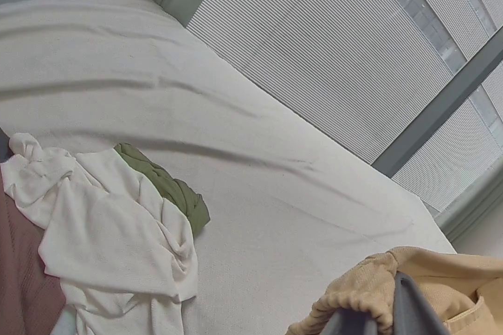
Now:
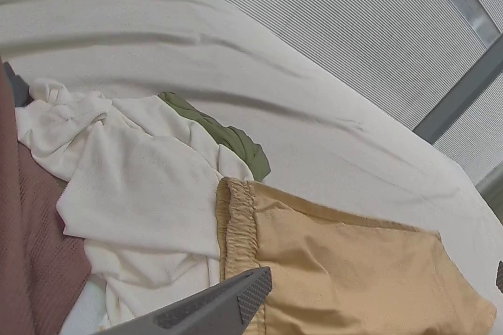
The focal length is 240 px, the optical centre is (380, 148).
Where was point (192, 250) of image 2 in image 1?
[137, 291]
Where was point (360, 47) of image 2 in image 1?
[321, 84]
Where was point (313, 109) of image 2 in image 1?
[263, 152]
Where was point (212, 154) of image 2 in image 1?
[157, 207]
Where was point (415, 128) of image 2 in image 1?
[377, 157]
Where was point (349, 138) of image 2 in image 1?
[295, 181]
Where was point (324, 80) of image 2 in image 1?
[281, 118]
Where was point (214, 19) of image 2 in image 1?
[176, 57]
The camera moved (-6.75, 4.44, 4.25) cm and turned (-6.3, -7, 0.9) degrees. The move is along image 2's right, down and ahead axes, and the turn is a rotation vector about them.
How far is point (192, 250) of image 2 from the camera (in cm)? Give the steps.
Same point in image 1: (137, 291)
Lens distortion: too large to triangulate
Estimated depth ≈ 13.5 cm
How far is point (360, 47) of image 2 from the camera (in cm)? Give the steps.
Same point in image 1: (321, 84)
Lens distortion: too large to triangulate
Estimated depth ≈ 117.0 cm
